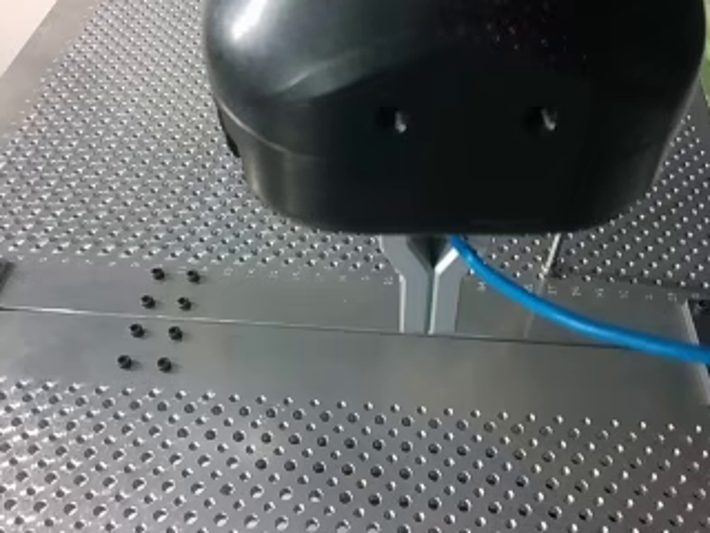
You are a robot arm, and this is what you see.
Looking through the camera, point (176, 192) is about 0.65 metres away.
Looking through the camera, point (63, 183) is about 0.66 metres away.
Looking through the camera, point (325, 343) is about 0.54 metres away.
